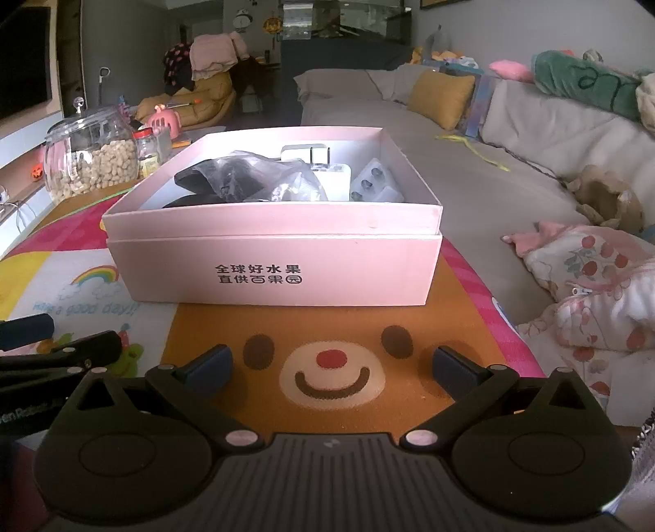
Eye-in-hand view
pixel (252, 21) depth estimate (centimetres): 373.1
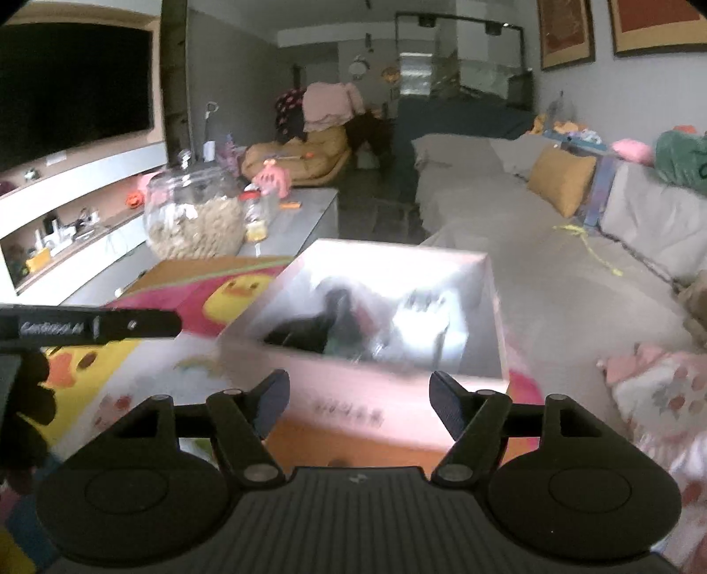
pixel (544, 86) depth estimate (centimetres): 159.4
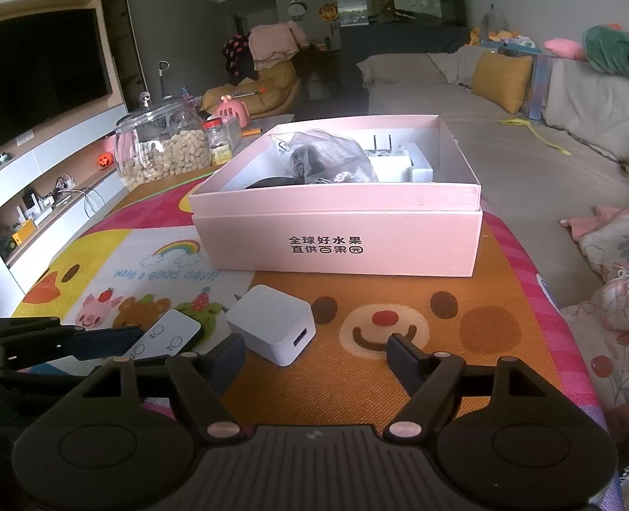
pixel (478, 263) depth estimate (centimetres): 20.2
